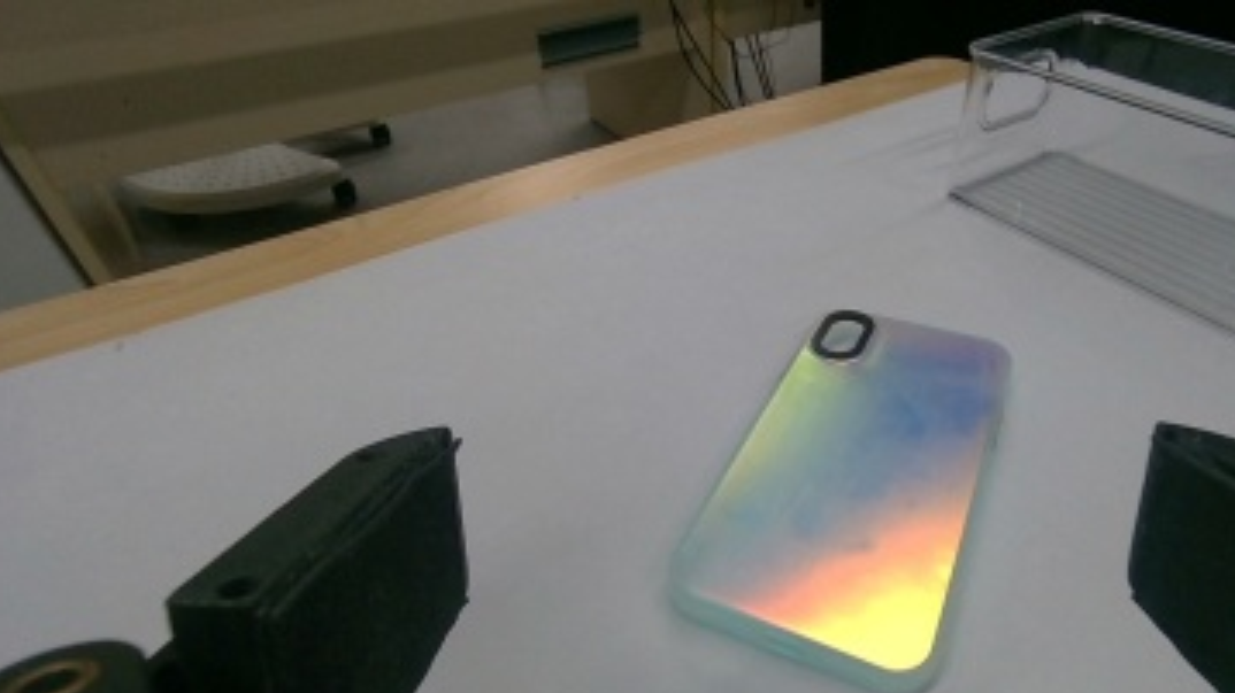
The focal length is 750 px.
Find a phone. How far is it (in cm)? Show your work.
Position in the image: (853, 501)
Edge pixels: (731, 463), (968, 525)
Span in pixels = √((968 - 731)² + (525 - 463)²) = 245 px
Physical span ≈ 7.5 cm
Distance from the camera = focal length · physical span / span in pixels = 750 · 7.5 / 245 = 23.0 cm
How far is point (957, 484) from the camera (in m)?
0.23
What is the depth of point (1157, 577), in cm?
9.2
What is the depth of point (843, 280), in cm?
32.9
